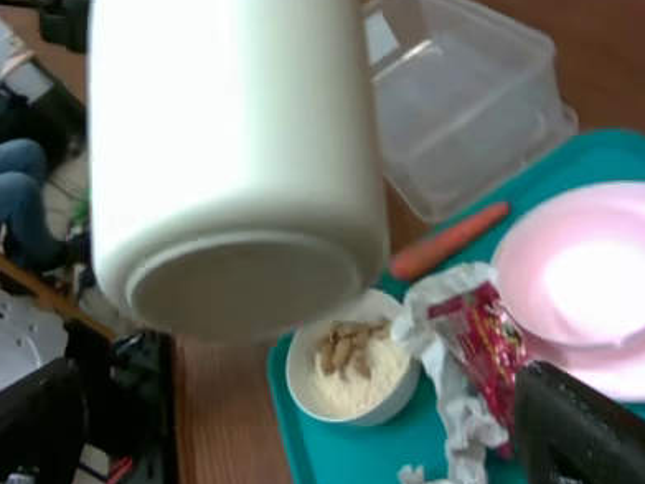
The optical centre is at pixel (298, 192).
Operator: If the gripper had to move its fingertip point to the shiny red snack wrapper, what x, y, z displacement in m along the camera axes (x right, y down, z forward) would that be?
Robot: (0.129, 0.060, 0.305)
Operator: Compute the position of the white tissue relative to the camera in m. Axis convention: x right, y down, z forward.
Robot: (0.117, 0.158, 0.349)
